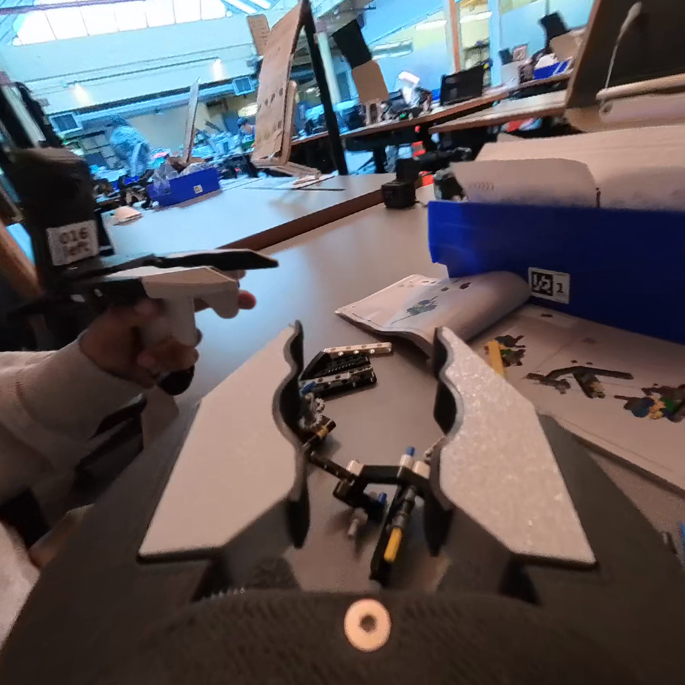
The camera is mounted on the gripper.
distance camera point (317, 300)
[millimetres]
526 millimetres.
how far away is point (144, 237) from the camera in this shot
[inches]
47.4 inches.
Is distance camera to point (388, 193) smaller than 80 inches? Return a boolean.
True
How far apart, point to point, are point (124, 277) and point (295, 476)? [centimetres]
25.9 centimetres.
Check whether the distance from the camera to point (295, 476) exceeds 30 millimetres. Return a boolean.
True
